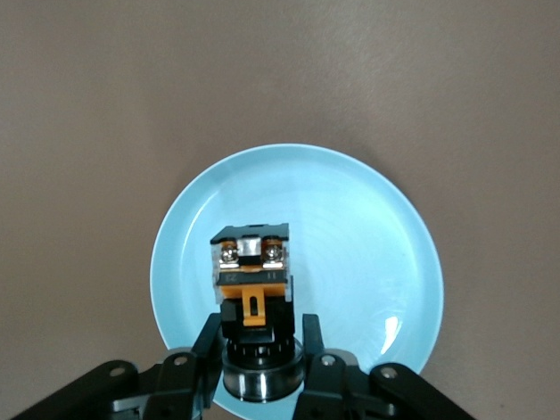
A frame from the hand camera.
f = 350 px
[request] how far away is point (163, 12) from point (506, 193)
(in mm)
[reply] About 248 millimetres.
[request] From this vantage point, how far off is point (93, 364)? (in mm)
[reply] About 271 millimetres.
[request] depth of the blue plate seen at (371, 247)
(in mm)
[reply] About 219 millimetres.
[request] Point to the orange switch.
[reply] (253, 282)
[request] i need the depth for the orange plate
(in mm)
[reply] Not in the image.
